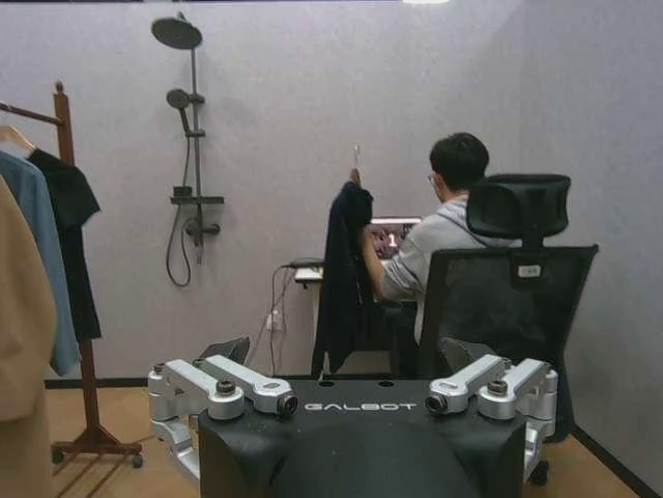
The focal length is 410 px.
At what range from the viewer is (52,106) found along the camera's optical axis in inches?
89.15

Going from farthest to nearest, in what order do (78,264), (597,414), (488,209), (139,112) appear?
1. (139,112)
2. (597,414)
3. (78,264)
4. (488,209)

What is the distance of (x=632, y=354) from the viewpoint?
1.48 metres

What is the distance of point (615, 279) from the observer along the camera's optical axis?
1.56 m

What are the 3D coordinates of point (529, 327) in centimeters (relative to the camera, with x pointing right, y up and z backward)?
(57.9, -21.6, -114.9)

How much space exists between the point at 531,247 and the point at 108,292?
2.29 m

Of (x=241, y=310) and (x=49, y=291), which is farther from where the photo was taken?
(x=241, y=310)

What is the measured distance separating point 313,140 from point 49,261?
149.7cm

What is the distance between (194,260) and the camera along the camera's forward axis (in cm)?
236.4

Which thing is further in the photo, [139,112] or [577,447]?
[139,112]

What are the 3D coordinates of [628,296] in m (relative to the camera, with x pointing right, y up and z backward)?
(1.122, -0.166, -1.495)

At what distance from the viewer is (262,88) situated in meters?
2.26

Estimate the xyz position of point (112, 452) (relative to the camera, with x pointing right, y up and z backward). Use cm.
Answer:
(-88.3, -82.9, -165.7)

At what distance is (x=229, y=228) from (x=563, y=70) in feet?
6.14

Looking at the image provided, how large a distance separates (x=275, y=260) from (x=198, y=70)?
3.776 feet

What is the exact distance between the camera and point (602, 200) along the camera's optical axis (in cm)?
162.6

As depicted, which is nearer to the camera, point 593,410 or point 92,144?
point 593,410

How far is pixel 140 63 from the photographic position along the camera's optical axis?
2.25 metres

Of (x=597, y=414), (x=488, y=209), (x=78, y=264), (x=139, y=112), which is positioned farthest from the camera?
(x=139, y=112)

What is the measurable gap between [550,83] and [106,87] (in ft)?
7.74

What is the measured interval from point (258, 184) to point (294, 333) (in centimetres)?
89.4

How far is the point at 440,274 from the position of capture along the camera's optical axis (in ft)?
3.48

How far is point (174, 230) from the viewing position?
2.35m
